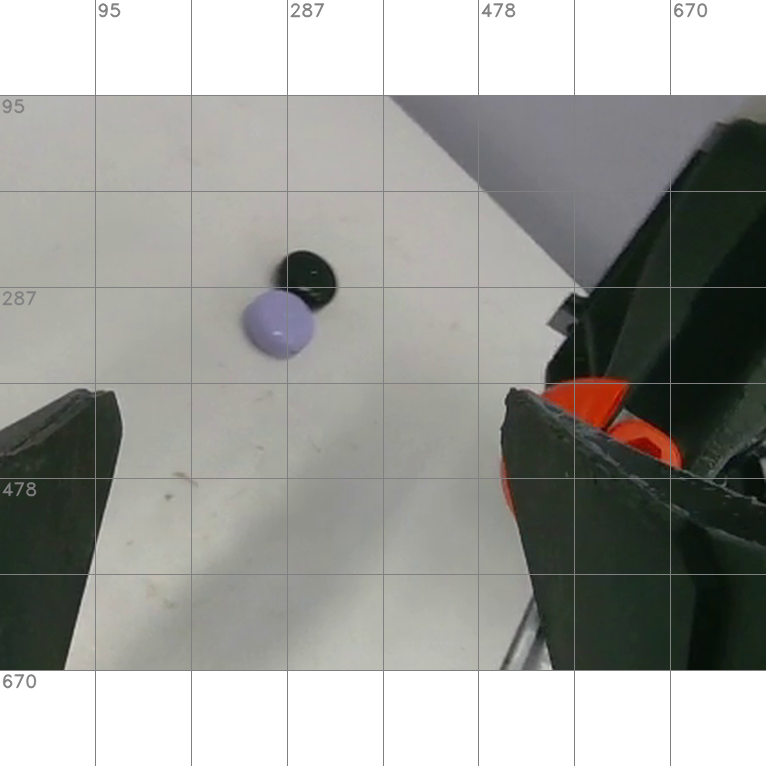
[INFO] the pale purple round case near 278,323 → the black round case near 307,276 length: 5.6 cm
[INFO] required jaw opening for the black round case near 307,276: 4.7 cm
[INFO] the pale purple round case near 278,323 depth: 49.6 cm
